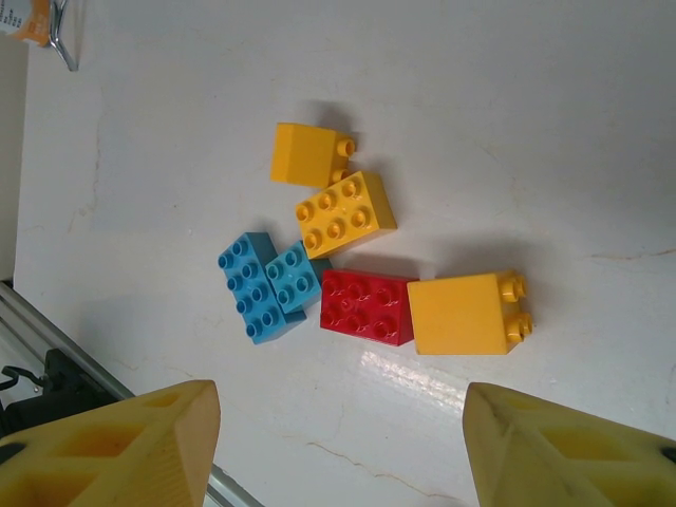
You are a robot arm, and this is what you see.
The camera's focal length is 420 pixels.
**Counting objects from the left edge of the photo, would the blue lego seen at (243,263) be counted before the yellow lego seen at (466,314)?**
yes

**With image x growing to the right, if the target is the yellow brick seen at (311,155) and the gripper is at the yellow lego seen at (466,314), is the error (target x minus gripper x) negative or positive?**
negative

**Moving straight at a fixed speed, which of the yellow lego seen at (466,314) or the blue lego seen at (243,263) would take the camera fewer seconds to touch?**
the yellow lego

